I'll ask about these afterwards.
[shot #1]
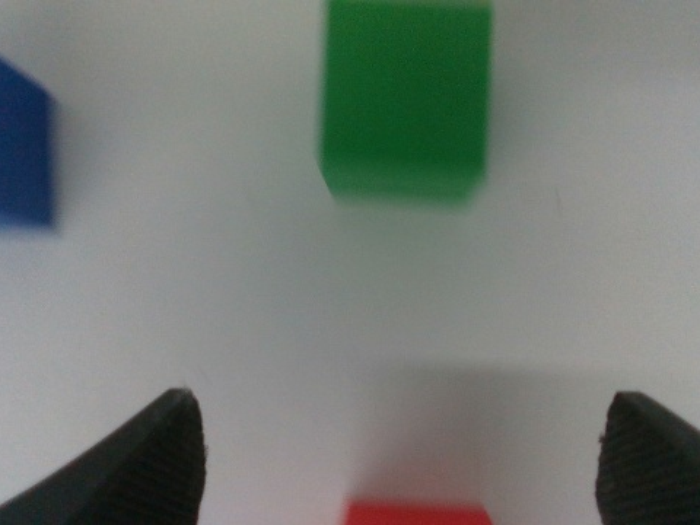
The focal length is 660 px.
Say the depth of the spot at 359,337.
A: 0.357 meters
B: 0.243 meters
B
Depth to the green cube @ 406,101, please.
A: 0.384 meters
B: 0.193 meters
B
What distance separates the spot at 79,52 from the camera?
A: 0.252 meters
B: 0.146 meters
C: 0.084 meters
A
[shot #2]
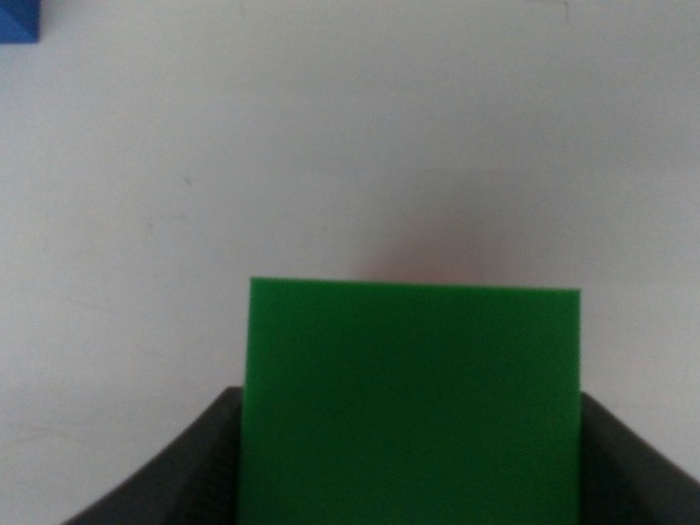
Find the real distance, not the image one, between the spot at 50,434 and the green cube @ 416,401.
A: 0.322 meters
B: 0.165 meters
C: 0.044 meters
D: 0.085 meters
B
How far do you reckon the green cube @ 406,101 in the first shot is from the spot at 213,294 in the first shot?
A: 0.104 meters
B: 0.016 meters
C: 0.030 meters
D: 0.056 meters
A
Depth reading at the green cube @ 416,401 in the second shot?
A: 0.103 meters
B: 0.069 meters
A
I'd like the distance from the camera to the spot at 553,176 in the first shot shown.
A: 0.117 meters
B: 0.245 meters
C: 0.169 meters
B
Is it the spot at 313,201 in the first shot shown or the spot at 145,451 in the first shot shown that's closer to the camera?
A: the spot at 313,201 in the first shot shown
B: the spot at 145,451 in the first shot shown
B
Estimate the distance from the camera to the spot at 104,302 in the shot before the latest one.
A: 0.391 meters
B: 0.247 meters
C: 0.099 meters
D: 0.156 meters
B
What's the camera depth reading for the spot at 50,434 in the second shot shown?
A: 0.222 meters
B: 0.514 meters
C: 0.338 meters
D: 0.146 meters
A
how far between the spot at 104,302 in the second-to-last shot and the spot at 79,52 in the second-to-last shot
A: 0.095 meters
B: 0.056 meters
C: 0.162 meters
A
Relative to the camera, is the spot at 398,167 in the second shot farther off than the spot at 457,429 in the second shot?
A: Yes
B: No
A
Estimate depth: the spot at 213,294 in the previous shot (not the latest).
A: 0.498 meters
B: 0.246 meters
B
